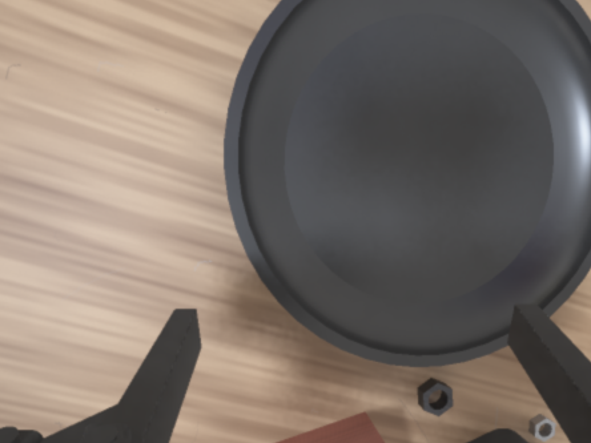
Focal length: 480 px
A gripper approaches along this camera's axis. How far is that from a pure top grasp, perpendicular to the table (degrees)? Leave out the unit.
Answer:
9
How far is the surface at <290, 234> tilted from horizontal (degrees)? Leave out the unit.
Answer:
23
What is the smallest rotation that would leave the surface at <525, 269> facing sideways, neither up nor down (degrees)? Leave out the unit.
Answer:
66
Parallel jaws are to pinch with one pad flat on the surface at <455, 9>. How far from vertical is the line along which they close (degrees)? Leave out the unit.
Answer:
21
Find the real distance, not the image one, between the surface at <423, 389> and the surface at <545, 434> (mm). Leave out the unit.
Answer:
64
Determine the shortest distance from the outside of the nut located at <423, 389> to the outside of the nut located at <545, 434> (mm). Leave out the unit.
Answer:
42
